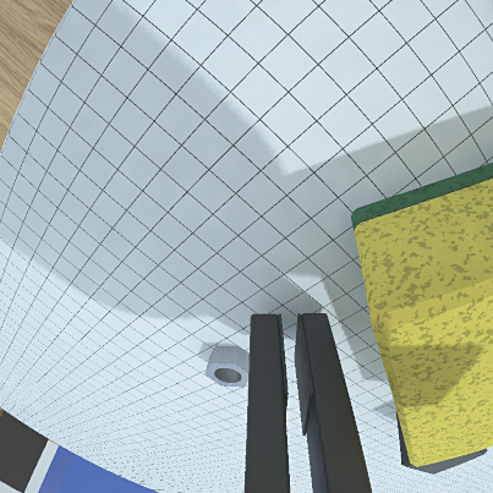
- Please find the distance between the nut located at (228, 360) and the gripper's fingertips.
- 26 millimetres
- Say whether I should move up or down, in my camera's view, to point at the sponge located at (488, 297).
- up
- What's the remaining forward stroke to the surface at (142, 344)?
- 17 millimetres
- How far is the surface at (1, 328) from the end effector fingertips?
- 159 millimetres
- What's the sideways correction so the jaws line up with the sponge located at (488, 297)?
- right: 29 millimetres
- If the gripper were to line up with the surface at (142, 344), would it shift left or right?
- left
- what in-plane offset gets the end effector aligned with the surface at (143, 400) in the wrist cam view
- left: 69 millimetres; down: 75 millimetres
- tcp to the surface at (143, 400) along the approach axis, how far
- 29 millimetres
